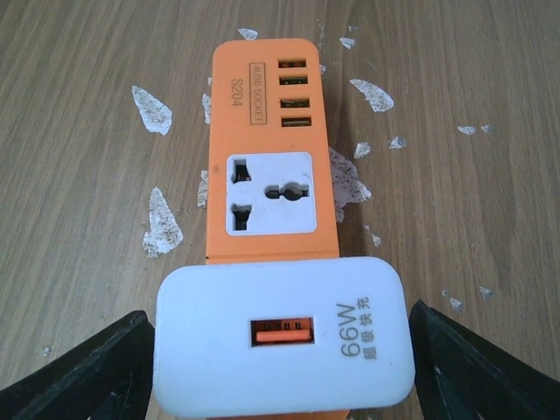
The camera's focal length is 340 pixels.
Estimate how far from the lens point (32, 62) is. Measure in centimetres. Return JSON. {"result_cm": 19.3}
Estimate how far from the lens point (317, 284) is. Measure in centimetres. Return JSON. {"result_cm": 7.1}
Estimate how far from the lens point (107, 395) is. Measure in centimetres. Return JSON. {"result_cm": 6.9}
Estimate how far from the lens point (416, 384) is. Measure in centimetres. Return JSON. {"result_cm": 9.2}
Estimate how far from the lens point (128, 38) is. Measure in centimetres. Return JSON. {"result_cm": 19.9}
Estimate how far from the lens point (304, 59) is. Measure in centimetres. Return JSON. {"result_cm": 15.5}
